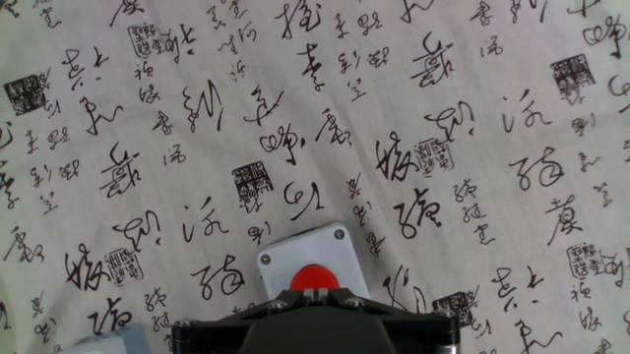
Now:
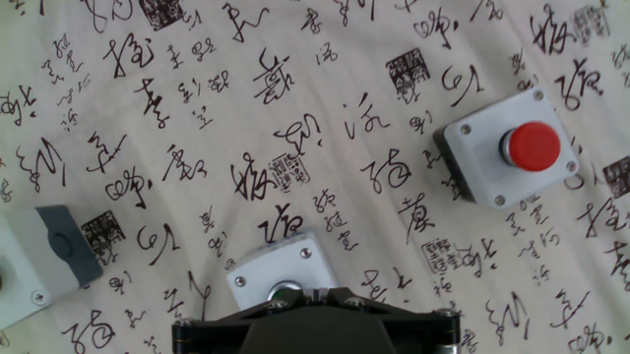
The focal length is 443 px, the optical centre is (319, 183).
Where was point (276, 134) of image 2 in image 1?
[116, 227]
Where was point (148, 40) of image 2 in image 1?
[8, 124]
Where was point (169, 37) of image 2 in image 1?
[29, 123]
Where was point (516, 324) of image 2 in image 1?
out of view
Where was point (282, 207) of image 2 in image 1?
[113, 299]
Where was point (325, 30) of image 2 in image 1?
[175, 133]
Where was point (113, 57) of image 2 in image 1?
out of view
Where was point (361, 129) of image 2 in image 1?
[200, 231]
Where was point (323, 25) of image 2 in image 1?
[174, 127]
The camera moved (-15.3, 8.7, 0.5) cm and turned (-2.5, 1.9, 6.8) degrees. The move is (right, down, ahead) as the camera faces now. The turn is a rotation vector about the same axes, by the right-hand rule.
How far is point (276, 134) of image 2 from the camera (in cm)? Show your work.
Match in image 1: (116, 227)
Lens distortion: small
With the camera's turn undone = (116, 227) rotated by (2.5, -1.9, -6.8) degrees = (105, 233)
Shift in x = 105 - 276 = -171 px
Pixels from centre = 105 - 319 = -214 px
Depth = (focal length × move right - pixels from centre × move ahead) / shift = (443 × (-15.3) - (-214) × 0.5) / (-171) = (-6777.9 - (-107)) / (-171) = -6670.9 / (-171) = 39.0 cm
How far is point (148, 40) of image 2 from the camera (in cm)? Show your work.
Match in image 1: (8, 124)
Lens distortion: small
With the camera's turn undone = (8, 124) rotated by (2.5, -1.9, -6.8) degrees = (-22, 142)
Shift in x = -22 - 148 = -170 px
Pixels from centre = -22 - 319 = -341 px
Depth = (focal length × move right - pixels from centre × move ahead) / shift = (443 × (-15.3) - (-341) × 0.5) / (-170) = (-6777.9 - (-170.5)) / (-170) = -6607.4 / (-170) = 38.9 cm
